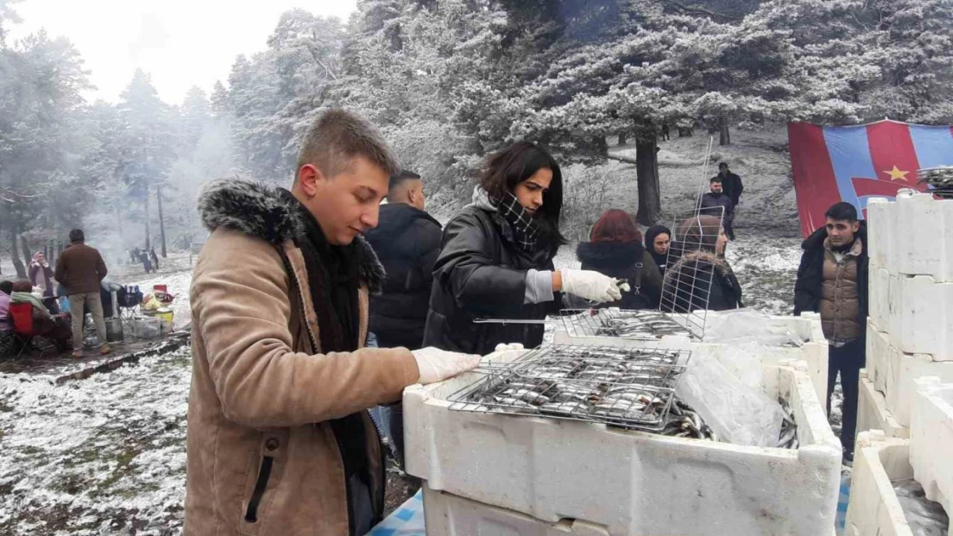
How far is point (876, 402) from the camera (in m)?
3.033
